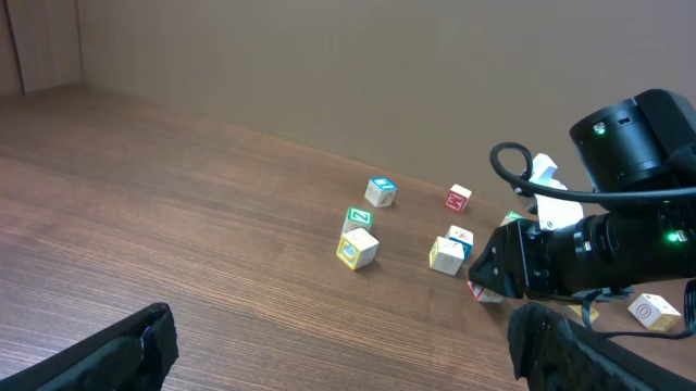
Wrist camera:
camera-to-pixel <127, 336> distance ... 7.6 cm
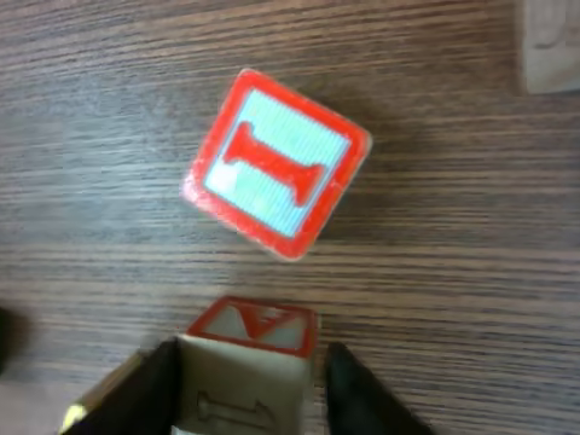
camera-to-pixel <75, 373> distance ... 12.9 cm
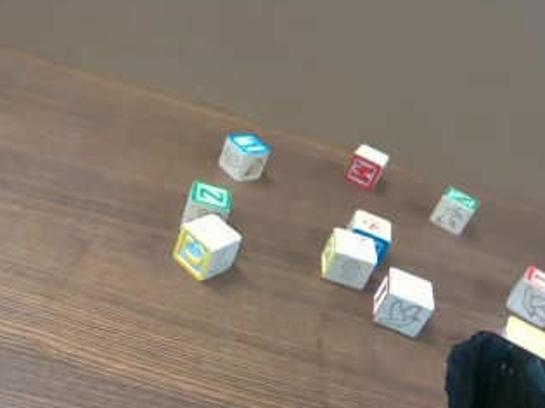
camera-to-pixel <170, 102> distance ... 60.2 cm
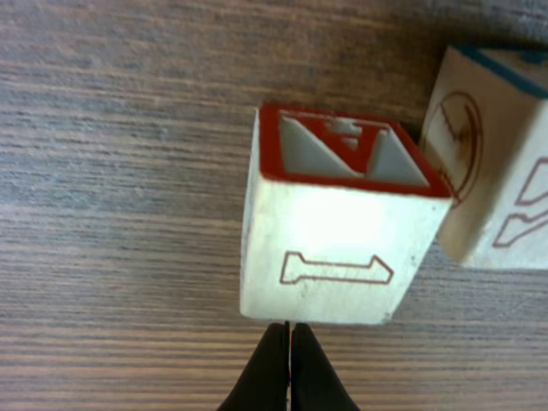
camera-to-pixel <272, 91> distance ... 7.3 cm
